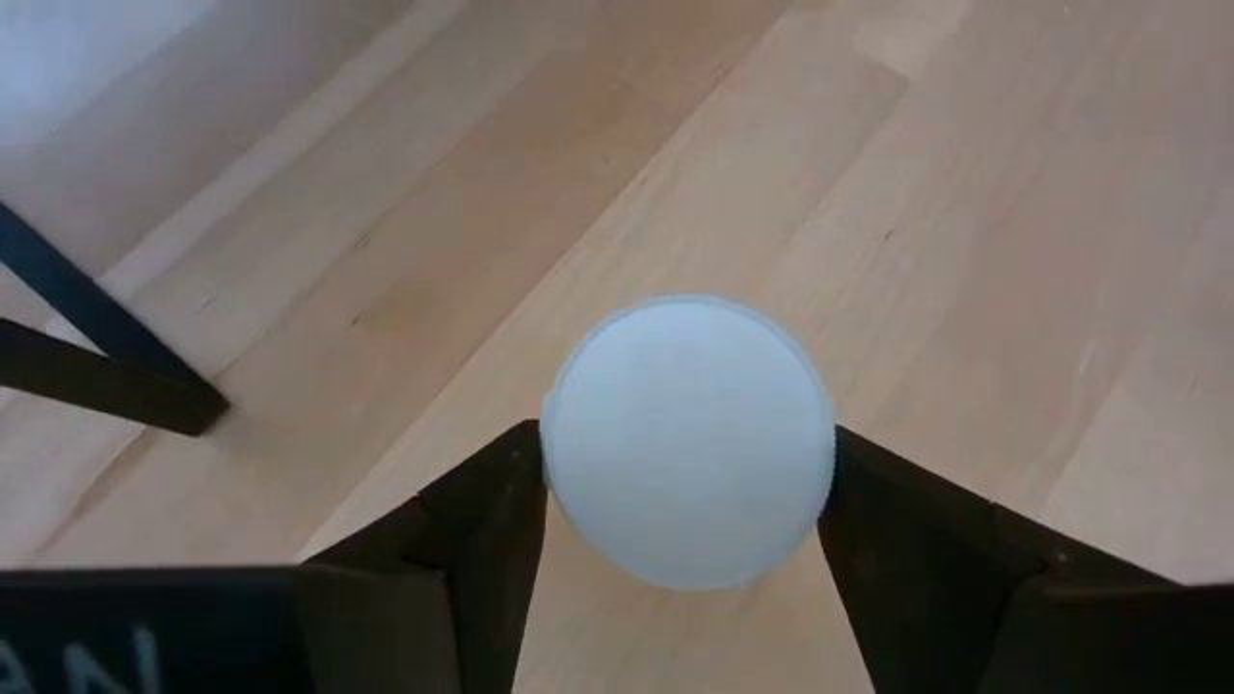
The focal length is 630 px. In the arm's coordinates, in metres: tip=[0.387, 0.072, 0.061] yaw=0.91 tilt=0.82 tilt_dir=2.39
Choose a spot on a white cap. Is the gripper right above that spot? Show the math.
White cap: pixel (577, 506)
Where the gripper would land: (679, 462)
Offset right in the picture ~ -0.017 m
Offset up in the picture ~ -0.011 m
Picture right, in the arm's axes = (cos(yaw), sin(yaw)) = (cos(0.91), sin(0.91)) = (0.614, 0.790)
Picture up, in the arm's axes = (-sin(yaw), cos(yaw)) = (-0.790, 0.614)
Move = offset right * picture right + offset up * picture up = -0.017 * (0.614, 0.790) + (-0.011) * (-0.790, 0.614) = (-0.002, -0.020) m
Target = tip + move = (0.387, 0.072) + (-0.002, -0.020) = (0.385, 0.052) m
Distance to move = sqrt((-0.002)**2 + (-0.020)**2) = 0.02010 m
Lined up (within 0.02 m)? 0.02010 >= 0.02, so no
